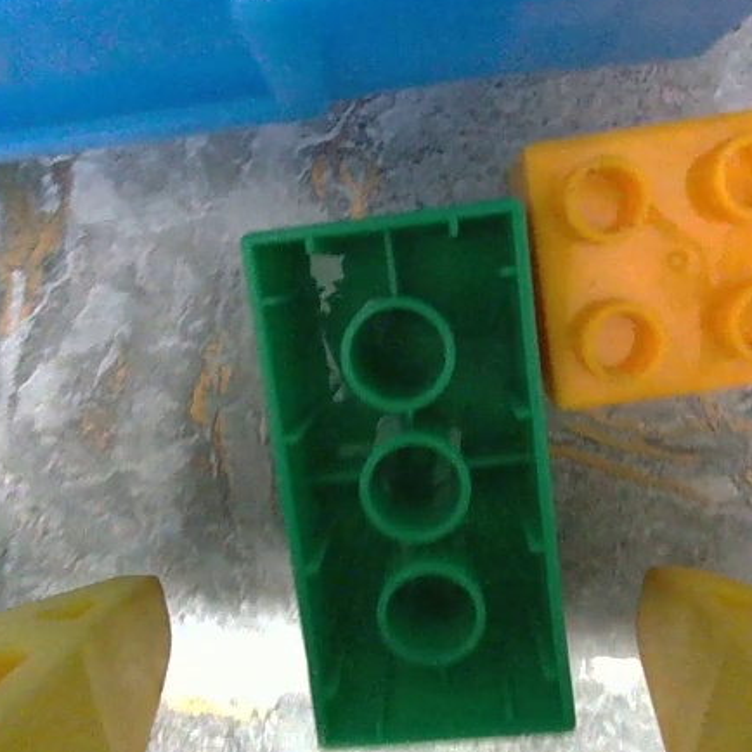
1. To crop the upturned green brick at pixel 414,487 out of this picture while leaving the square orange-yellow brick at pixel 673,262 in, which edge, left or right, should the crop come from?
left
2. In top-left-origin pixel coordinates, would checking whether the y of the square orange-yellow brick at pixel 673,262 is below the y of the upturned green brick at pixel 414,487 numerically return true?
yes
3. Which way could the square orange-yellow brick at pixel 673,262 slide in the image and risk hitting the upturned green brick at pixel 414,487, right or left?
left
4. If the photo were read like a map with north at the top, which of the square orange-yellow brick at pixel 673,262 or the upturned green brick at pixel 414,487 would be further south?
the upturned green brick
